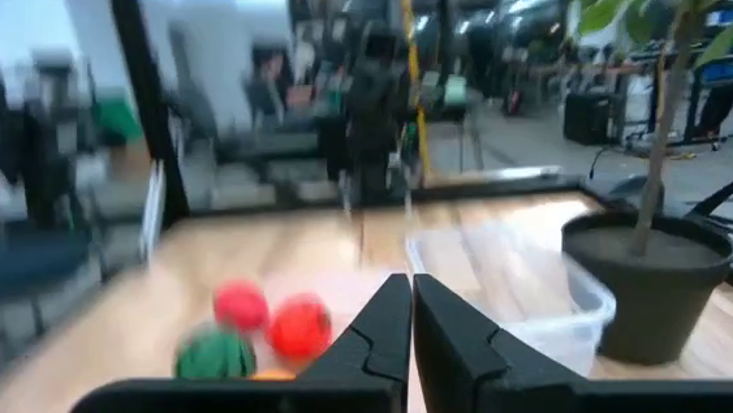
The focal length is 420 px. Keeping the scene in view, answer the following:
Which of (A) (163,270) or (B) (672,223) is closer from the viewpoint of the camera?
(B) (672,223)

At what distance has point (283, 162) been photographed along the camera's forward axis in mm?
1168

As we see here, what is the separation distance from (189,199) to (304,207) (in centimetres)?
21.9

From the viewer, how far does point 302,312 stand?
0.366 m

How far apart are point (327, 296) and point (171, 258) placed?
0.288 metres

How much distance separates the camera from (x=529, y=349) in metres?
0.066

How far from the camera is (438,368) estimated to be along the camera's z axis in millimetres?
79

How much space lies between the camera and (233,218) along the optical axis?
0.782 meters

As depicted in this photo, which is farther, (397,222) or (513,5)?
(513,5)

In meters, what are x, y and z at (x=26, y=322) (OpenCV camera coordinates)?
(-0.372, 0.127, 0.464)

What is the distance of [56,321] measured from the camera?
0.486 meters

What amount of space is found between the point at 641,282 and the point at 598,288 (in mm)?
52

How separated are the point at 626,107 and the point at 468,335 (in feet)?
18.572

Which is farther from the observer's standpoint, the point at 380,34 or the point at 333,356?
the point at 380,34

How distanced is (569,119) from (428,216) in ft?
14.994

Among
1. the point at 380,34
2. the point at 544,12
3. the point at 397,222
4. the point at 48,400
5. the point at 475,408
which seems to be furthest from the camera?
the point at 544,12

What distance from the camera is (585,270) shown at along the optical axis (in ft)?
1.082

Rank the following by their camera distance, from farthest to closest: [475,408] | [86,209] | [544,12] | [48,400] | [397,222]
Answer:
1. [544,12]
2. [86,209]
3. [397,222]
4. [48,400]
5. [475,408]

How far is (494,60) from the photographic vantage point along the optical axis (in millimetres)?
5026

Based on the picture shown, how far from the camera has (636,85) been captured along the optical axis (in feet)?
15.410

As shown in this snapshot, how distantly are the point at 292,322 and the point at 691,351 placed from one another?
0.339 m

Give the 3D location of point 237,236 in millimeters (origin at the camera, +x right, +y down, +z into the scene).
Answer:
(-208, 49, 688)

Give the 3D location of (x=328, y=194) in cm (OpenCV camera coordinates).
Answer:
(-7.0, -2.1, 79.7)
